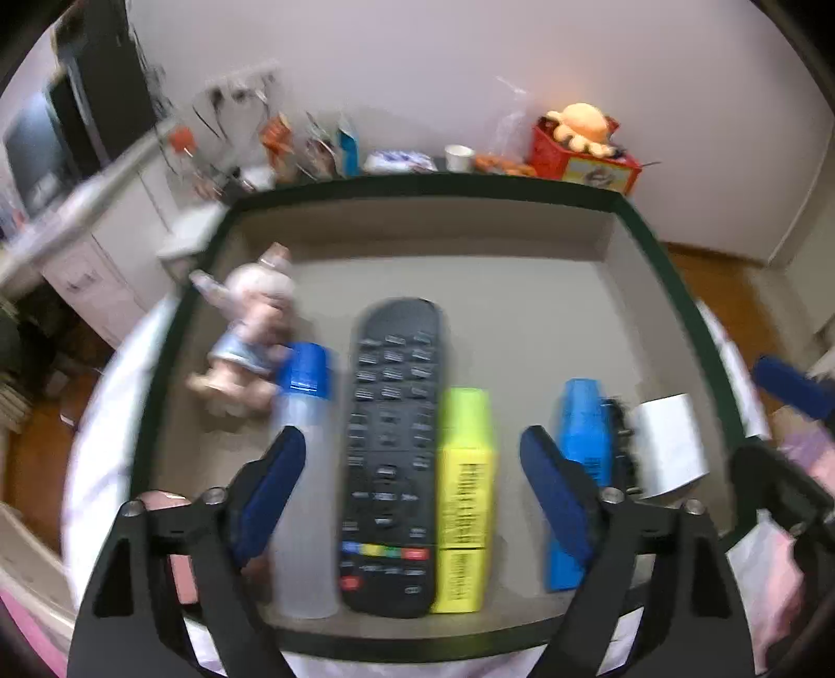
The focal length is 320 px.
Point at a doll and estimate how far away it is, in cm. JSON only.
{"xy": [256, 324], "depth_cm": 13.3}
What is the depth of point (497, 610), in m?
0.102
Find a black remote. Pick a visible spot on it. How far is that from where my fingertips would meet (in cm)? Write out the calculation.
Where the fingertips would meet: at (409, 426), depth ≈ 13.1 cm
Black remote: at (392, 444), depth ≈ 13.2 cm
Forward = object depth - fingertip depth = 13.2 - 13.1 = 0.1 cm
Right of the fingertips ≈ -0.7 cm
Down from the fingertips ≈ 0.8 cm
Distance = √(forward² + right² + down²) = √(0.1² + (-0.7)² + 0.8²) = 1.1 cm
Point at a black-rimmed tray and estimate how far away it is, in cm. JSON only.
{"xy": [418, 185], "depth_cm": 18.4}
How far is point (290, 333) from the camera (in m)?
0.163
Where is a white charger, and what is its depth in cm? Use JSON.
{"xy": [671, 444], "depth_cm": 11.7}
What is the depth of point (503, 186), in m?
0.185
